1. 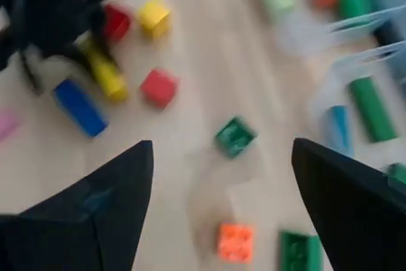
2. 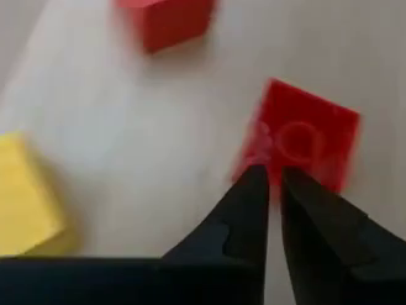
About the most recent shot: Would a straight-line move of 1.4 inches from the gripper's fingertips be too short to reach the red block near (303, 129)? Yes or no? No.
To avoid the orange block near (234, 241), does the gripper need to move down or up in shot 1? up
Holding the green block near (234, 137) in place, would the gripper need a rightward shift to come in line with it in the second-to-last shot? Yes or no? Yes.
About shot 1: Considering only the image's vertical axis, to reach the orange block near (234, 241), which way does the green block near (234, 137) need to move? down
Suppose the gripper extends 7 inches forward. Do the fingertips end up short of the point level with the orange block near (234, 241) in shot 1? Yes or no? No.
